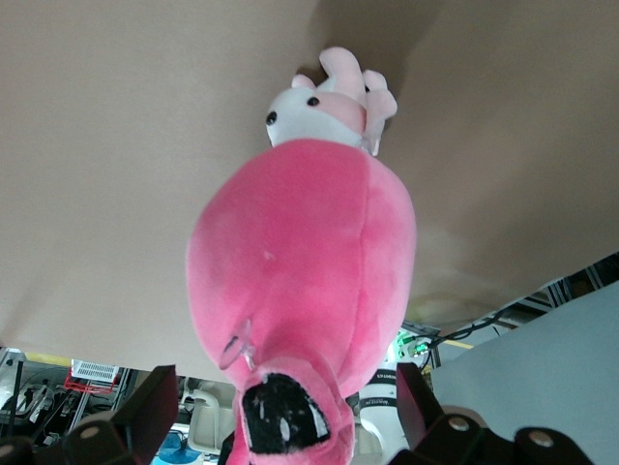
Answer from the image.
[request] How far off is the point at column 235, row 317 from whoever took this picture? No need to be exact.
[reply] 20 centimeters.
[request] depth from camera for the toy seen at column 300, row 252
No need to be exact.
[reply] 20 centimeters.
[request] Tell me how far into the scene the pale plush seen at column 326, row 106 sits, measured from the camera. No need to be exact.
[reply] 35 centimeters.
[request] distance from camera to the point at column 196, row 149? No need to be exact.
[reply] 55 centimeters.
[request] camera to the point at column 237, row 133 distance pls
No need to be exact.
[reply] 52 centimeters.
